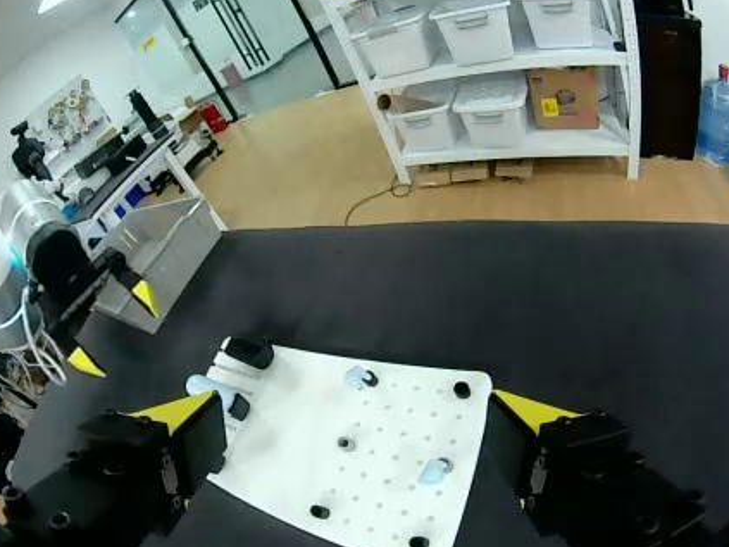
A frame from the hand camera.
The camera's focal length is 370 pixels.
the board @ x=304, y=471 distance from lens: 26.5 cm.
lens-to-surface at x=328, y=106 distance: 320.9 cm.
lens-to-surface at x=662, y=233 distance: 27.6 cm.
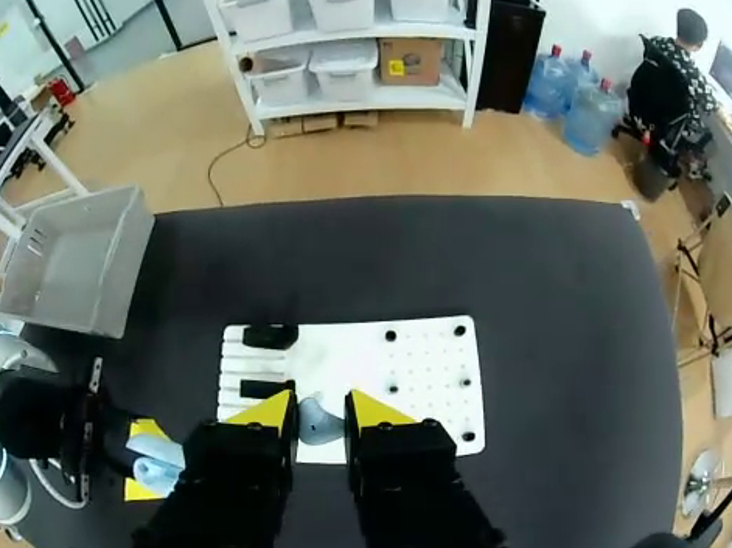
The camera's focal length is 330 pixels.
the board @ x=429, y=381 distance from lens: 34.0 cm.
lens-to-small pale earbud @ x=317, y=419 distance: 10.6 cm.
lens-to-surface at x=111, y=152 distance: 179.4 cm.
